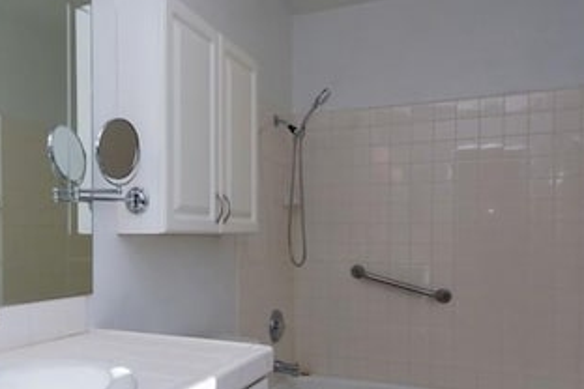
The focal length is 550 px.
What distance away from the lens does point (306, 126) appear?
3.30 meters

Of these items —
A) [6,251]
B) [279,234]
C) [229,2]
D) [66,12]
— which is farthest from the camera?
[279,234]

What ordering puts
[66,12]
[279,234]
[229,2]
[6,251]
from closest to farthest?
1. [6,251]
2. [66,12]
3. [229,2]
4. [279,234]

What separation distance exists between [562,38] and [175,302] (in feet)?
7.45

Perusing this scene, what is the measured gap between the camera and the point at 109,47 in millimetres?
1662

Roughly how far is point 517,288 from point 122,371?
2393mm

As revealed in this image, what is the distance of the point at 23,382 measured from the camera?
1032 millimetres

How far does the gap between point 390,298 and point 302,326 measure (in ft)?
1.70

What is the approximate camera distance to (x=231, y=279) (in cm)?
245

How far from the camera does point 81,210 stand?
1.52 metres

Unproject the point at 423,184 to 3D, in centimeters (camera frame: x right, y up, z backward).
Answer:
(66, 4, -311)

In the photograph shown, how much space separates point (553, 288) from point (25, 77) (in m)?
2.56

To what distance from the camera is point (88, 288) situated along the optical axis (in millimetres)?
1513

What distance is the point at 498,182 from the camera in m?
3.02

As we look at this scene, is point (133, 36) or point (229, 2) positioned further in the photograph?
point (229, 2)

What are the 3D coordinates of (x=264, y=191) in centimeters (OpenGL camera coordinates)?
(-16, 1, -283)

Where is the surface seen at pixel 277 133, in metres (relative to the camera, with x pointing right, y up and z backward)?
(-0.10, 0.32, -3.05)

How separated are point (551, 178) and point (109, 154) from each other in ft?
7.31

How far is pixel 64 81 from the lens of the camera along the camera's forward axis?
59.1 inches

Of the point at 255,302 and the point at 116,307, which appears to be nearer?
the point at 116,307

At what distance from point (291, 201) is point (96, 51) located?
1710 mm

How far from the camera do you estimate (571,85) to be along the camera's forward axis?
297 cm

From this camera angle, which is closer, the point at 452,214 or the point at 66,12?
the point at 66,12
